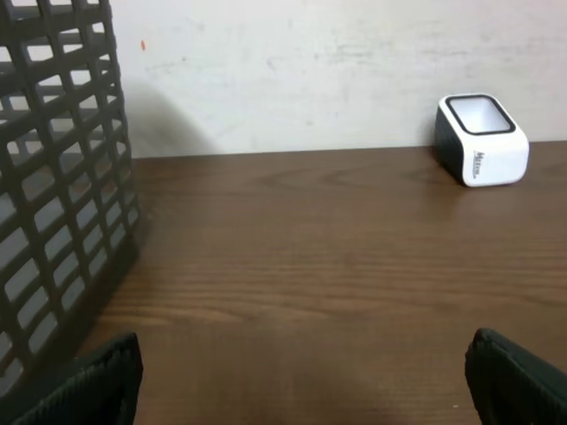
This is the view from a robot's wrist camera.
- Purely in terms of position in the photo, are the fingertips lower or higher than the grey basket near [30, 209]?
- Lower.
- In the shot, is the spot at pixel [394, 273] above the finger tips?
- Yes.
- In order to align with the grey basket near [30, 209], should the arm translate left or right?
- Left.
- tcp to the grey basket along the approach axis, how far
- ~13 cm.
